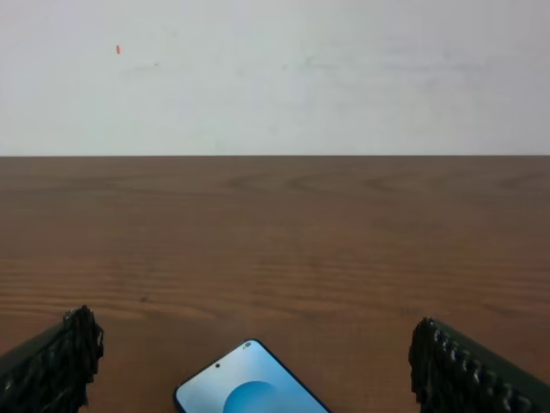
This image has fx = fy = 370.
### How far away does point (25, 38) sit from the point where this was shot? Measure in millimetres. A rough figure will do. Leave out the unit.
511

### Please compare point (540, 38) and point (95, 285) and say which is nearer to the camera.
point (95, 285)

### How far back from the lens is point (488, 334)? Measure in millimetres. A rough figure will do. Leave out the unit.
316

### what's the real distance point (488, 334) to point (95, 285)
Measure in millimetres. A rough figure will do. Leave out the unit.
353

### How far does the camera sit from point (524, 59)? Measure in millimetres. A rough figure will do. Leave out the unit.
572

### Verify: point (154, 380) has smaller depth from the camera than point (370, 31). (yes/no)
Yes.

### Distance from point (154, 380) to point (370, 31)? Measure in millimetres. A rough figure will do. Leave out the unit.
514

